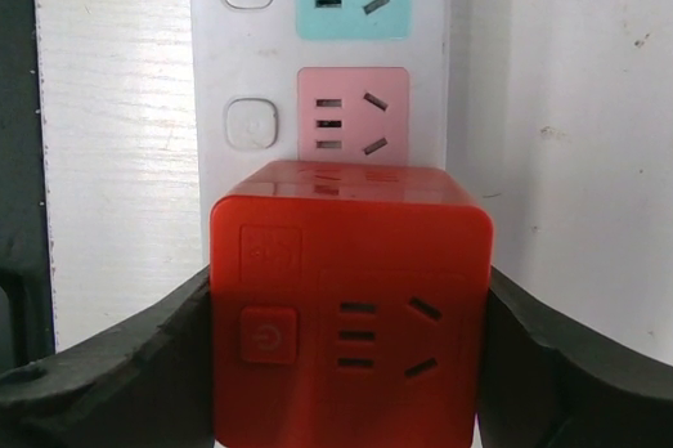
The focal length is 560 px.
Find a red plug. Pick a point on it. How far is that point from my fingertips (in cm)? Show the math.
Where the fingertips would meet: at (349, 272), depth ≈ 14.9 cm
Red plug: at (354, 245), depth ≈ 11.3 cm
Ahead = object depth - fingertip depth = 11.3 - 14.9 = -3.6 cm
Right of the fingertips ≈ 0.1 cm
Down from the fingertips ≈ -1.0 cm
Distance = √(ahead² + right² + down²) = √((-3.6)² + 0.1² + (-1.0)²) = 3.7 cm
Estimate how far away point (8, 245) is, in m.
0.215
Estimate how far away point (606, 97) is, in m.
0.194
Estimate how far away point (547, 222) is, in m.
0.203
